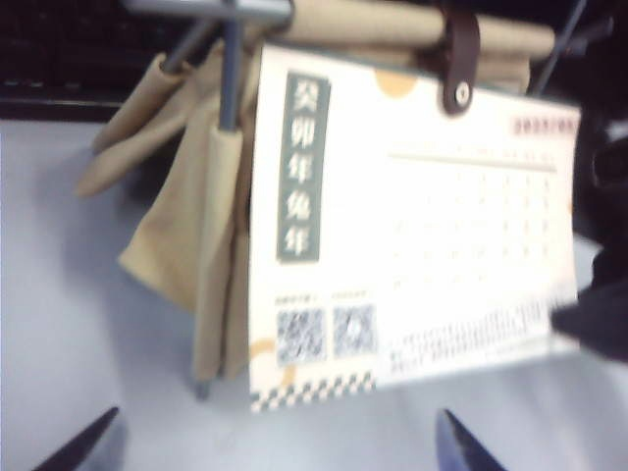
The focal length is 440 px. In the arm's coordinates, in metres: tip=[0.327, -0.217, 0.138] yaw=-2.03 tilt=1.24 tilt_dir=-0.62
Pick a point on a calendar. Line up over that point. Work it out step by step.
Calendar: pixel (413, 249)
Going straight down, the gripper lands: below the image
Gap right in the image ≈ 0.057 m
Gap up in the image ≈ 0.077 m
Image right, in the arm's axes = (cos(yaw), sin(yaw)) = (cos(-2.03), sin(-2.03)) = (-0.443, -0.896)
Image up, in the arm's axes = (-sin(yaw), cos(yaw)) = (0.896, -0.443)
Move = gap right × image right + gap up × image up = 0.057 × (-0.443, -0.896) + 0.077 × (0.896, -0.443) = (0.044, -0.085) m
Goal = tip + move = (0.327, -0.217) + (0.044, -0.085) = (0.371, -0.302) m
Length of the move = √(0.044² + (-0.085)²) = 0.096 m
Lined up already (within 0.02 m)? 0.096 ≥ 0.02, so no
